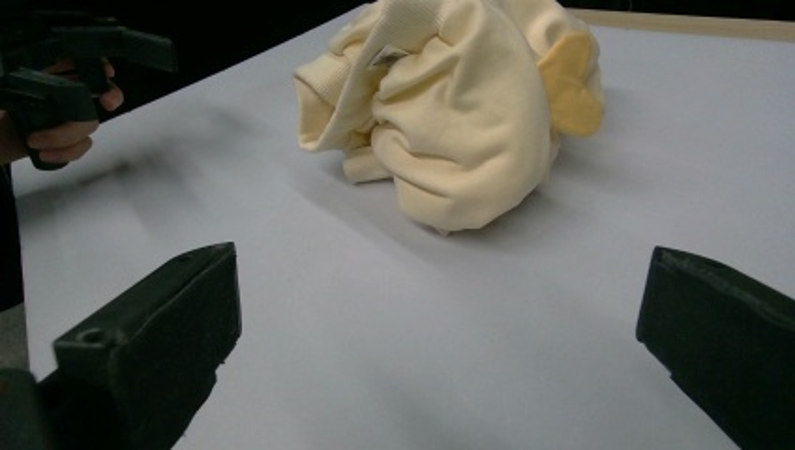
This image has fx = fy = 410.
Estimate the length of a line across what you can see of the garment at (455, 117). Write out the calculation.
Physical size ≈ 17.6 cm
Edges: (300, 117), (600, 117)
Size in the image = 600 - 300 = 300 px
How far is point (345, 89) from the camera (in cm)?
22.0
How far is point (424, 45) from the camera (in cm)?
20.2
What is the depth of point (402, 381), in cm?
16.8
